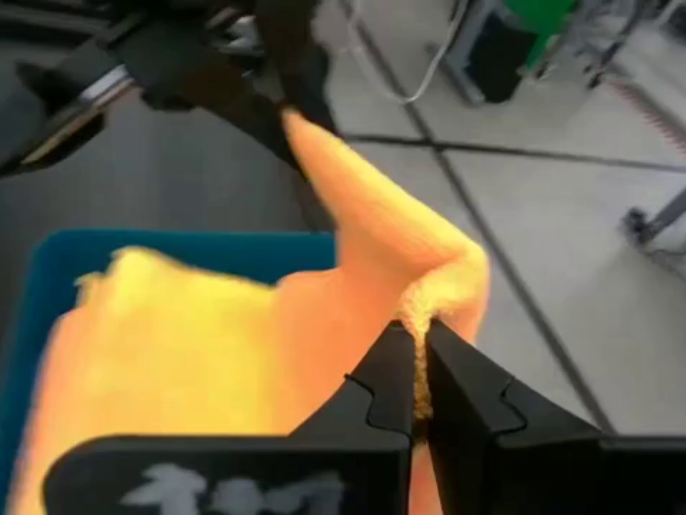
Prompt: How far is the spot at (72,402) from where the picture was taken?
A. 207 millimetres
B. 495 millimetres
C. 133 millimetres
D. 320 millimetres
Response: A

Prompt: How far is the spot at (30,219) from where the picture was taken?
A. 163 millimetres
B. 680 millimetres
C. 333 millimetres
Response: C

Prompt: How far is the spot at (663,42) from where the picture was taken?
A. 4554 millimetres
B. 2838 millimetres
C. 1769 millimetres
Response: A

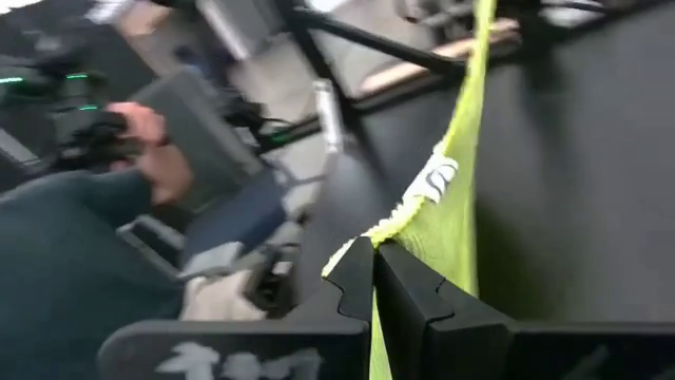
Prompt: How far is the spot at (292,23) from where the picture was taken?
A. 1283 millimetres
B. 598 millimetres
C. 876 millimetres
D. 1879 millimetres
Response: B

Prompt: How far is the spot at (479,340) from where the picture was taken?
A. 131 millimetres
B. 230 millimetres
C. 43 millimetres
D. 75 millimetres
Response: C

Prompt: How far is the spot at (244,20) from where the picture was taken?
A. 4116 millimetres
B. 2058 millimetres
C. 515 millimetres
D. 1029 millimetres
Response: A

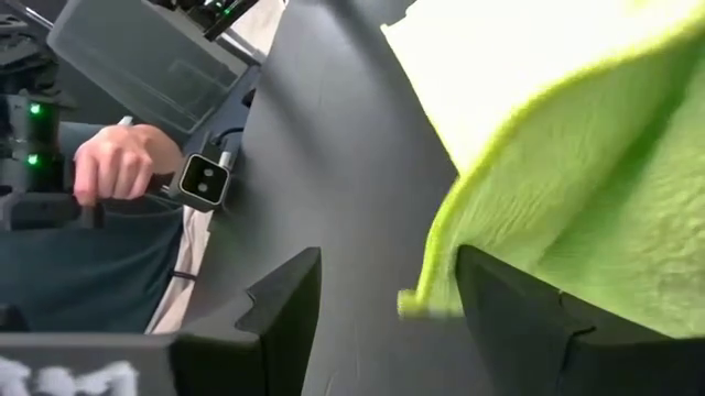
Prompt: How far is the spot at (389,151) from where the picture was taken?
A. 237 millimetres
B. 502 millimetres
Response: A

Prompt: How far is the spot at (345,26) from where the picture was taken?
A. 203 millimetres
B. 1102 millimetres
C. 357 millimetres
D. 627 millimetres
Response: C

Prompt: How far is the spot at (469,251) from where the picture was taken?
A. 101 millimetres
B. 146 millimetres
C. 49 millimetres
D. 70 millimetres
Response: A

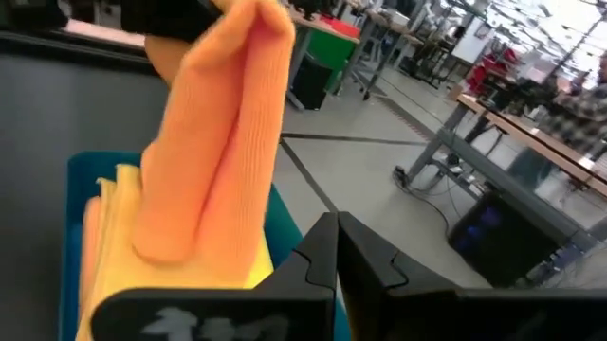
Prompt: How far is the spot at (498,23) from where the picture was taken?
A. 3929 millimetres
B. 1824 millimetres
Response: A

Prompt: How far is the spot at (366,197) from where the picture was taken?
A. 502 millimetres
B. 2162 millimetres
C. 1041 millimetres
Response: B

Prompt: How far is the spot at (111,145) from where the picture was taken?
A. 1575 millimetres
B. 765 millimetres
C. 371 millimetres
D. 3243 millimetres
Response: C

